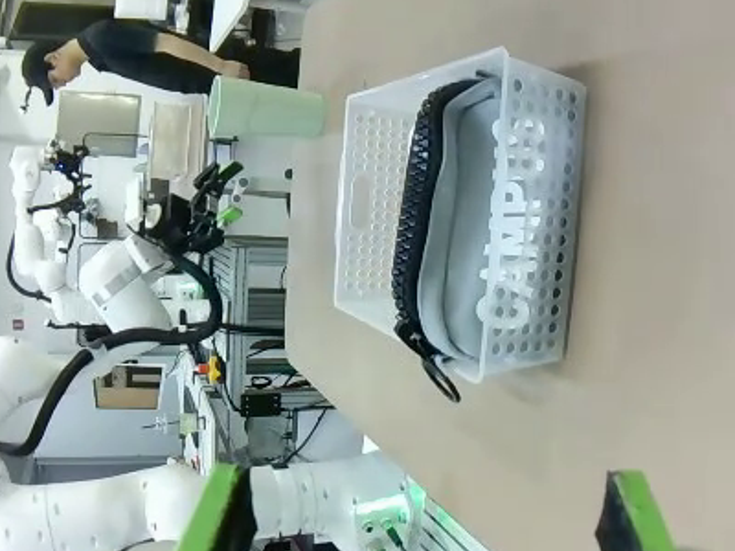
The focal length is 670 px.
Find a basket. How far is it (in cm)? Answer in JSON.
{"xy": [526, 261], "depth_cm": 42.2}
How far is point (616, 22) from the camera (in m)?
0.396
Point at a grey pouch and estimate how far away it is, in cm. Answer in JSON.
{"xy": [441, 239], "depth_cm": 44.8}
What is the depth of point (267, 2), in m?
1.767
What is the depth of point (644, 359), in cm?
37.9
